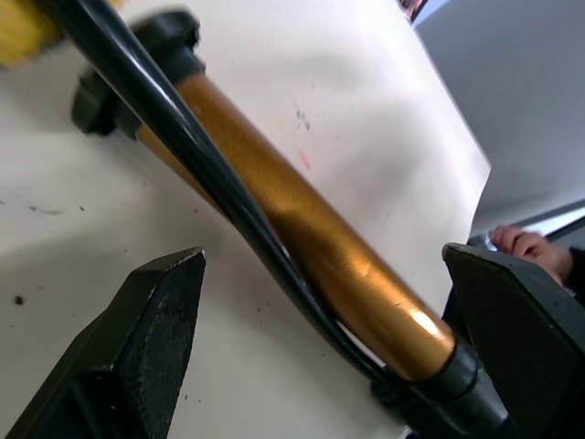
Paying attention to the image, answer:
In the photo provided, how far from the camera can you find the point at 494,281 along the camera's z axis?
79mm

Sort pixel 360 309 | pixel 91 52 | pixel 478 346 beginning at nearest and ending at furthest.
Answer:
pixel 91 52 → pixel 478 346 → pixel 360 309

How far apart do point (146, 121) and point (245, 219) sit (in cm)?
3.0

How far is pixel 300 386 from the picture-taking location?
12.1cm

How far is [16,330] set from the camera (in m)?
0.08

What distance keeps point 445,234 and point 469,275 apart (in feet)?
0.66

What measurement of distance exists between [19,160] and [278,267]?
0.07m

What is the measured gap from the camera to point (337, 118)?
230mm

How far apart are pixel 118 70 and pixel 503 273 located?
0.09 meters

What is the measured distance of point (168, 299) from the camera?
0.07 m

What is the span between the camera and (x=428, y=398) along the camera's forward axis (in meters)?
0.13

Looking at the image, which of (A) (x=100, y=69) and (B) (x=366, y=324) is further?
(B) (x=366, y=324)

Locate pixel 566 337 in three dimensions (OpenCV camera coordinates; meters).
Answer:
(0.044, 0.019, 0.059)

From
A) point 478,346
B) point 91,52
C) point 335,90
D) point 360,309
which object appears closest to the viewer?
point 91,52

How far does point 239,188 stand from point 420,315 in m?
0.08

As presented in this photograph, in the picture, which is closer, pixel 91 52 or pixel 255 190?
pixel 91 52

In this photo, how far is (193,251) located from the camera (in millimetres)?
94

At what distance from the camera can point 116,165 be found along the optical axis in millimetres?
109

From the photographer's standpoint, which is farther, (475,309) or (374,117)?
(374,117)

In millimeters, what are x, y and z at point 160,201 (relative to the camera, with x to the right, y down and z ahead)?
(-42, -6, 114)

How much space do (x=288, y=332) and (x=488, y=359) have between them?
0.209ft

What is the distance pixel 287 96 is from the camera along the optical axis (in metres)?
0.20

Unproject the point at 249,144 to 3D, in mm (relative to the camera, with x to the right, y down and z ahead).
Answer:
(-14, -23, 109)
